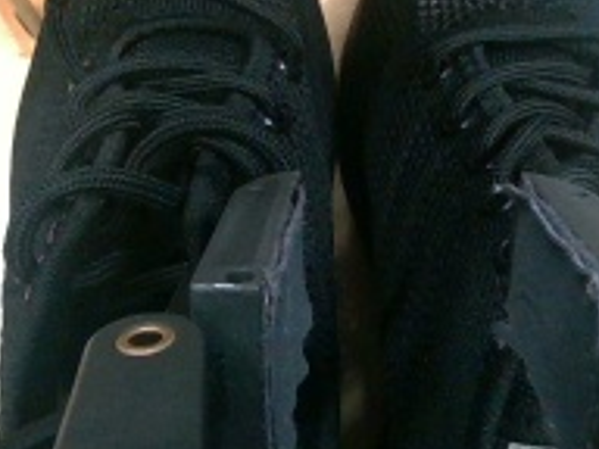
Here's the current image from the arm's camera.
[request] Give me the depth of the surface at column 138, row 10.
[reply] About 18.2 centimetres
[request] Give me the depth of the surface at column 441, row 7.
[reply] About 19.5 centimetres
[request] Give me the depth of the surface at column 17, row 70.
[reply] About 25.8 centimetres
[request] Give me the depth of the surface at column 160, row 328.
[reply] About 7.7 centimetres
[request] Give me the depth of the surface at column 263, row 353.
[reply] About 7.9 centimetres
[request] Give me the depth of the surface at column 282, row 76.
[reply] About 17.5 centimetres
